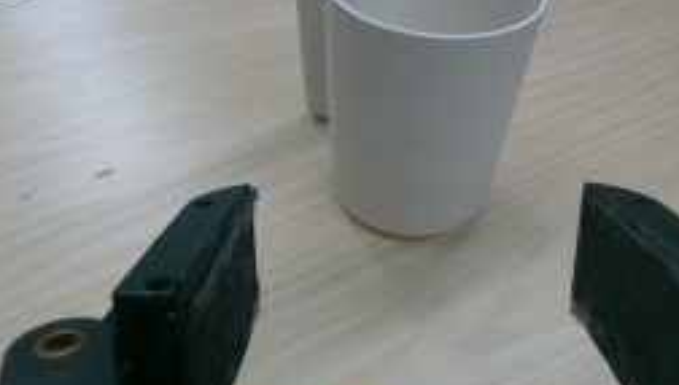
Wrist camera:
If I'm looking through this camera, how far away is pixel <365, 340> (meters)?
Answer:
I'd estimate 0.21 meters.
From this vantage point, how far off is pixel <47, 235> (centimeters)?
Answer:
About 25 centimeters.
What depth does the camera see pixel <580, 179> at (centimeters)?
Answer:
Around 27 centimeters.
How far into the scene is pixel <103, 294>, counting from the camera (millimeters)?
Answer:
It's about 229 millimeters away.
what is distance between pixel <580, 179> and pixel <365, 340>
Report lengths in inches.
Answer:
It comes to 5 inches.
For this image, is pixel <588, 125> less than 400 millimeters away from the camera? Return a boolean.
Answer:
True
